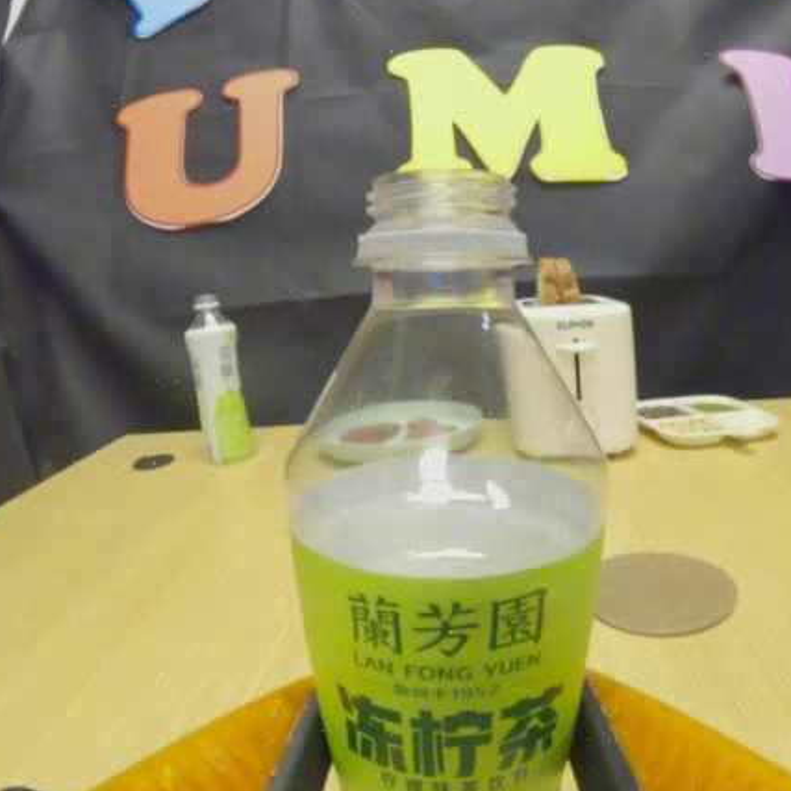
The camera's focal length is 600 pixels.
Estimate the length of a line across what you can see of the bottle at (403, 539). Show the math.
Real span ≈ 5.1 cm
Opposite edges: (293, 539), (601, 539)
Span in pixels = 601 - 293 = 308 px
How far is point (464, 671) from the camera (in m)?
0.091
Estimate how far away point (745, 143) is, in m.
0.726
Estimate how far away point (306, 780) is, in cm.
10.0
